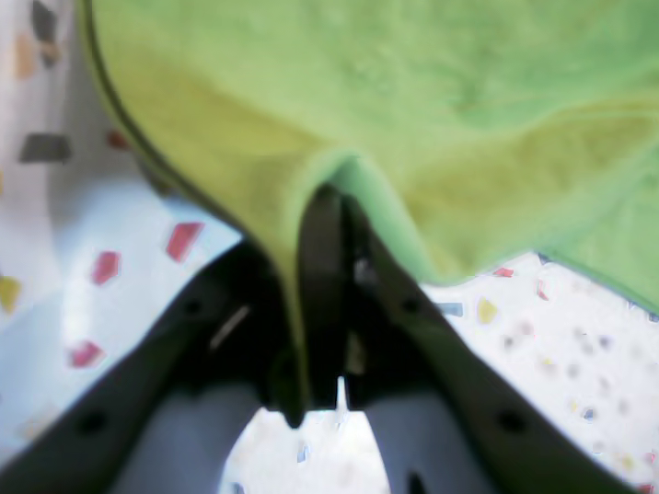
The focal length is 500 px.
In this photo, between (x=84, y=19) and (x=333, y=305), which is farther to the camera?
(x=84, y=19)

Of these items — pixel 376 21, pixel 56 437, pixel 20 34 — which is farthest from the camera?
pixel 376 21

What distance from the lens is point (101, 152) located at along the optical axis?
138mm

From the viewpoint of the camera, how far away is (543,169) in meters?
0.206

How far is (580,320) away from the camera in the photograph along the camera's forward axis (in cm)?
25.0

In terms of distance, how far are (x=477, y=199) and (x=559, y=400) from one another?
0.122 meters

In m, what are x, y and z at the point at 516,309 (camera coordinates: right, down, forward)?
(0.084, 0.028, 0.228)

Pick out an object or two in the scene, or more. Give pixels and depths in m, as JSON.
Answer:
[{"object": "fabric", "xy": [445, 87], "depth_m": 0.189}]

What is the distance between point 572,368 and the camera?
0.250 meters

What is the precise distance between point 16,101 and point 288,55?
79 millimetres

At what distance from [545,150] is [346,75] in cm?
9.3

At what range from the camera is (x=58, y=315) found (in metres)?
0.138

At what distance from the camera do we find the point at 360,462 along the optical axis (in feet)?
0.634

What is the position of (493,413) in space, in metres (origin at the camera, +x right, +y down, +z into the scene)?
(0.021, 0.022, 0.066)

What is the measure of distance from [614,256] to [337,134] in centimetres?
16.5

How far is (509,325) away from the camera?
0.226m

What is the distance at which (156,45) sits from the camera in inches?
5.43

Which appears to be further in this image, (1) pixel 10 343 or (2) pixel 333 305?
(1) pixel 10 343
